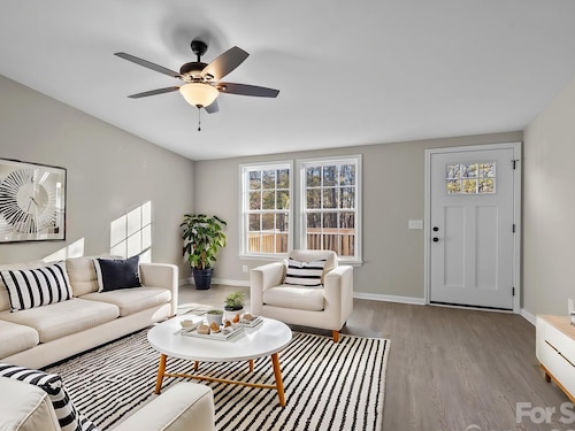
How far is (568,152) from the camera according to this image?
10.7 ft

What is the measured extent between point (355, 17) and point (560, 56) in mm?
1666

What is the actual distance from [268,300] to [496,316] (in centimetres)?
278

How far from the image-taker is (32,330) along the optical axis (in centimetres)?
249

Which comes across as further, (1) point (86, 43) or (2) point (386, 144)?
(2) point (386, 144)

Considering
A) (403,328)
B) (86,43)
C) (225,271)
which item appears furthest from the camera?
(225,271)

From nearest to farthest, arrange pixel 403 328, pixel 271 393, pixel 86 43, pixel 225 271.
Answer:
pixel 271 393
pixel 86 43
pixel 403 328
pixel 225 271

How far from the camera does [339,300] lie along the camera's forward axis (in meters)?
3.41

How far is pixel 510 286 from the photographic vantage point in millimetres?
4562

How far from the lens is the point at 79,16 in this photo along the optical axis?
2.58 metres

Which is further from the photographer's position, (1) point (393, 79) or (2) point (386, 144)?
(2) point (386, 144)

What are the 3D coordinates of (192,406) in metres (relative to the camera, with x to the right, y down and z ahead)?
(-0.29, 0.59, 1.06)

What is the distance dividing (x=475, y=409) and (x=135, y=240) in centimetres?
451

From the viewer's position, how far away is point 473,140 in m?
4.76

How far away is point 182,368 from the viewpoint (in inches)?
106

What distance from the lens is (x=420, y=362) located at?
2.94 meters

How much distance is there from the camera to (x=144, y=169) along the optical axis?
522cm

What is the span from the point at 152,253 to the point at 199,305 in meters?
1.36

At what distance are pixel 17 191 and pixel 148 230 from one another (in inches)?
79.3

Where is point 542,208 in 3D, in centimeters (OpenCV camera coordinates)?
(266, -7, 389)

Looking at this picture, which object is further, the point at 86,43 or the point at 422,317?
the point at 422,317

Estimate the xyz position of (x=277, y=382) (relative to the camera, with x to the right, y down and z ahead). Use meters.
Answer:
(-0.07, 1.07, 2.25)

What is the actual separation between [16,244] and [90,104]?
1743 millimetres
